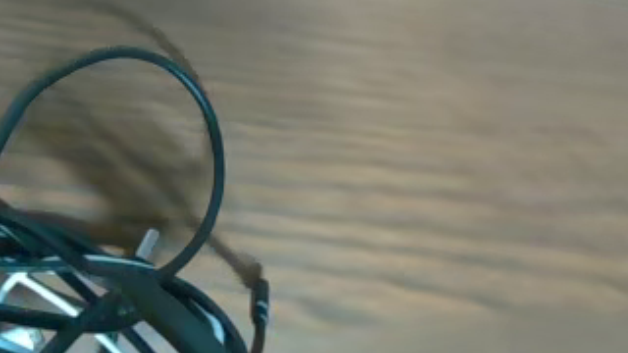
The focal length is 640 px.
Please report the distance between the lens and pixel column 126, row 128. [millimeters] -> That's 268mm.
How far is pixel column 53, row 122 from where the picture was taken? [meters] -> Approximately 0.258m.
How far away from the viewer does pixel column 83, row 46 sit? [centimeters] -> 26.6cm.
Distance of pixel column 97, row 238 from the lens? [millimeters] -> Around 258mm.
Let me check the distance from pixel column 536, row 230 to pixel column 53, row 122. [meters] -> I'd say 0.239m.
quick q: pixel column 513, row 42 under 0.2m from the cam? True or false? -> False.
